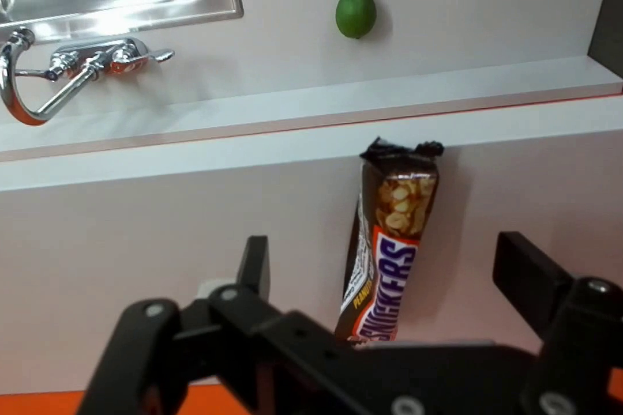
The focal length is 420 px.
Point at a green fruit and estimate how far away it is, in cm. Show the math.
Pixel: (353, 29)
Opposite edges: (336, 19), (375, 19)
Apparent size = 375 - 336 = 39 px
True size ≈ 5.8 cm
Distance = focal length · true size / apparent size = 420 · 5.8 / 39 = 62.5 cm
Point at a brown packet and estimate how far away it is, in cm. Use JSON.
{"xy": [400, 176], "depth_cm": 16.2}
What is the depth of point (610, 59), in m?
0.616
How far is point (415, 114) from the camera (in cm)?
63.0
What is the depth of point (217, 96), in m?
0.714
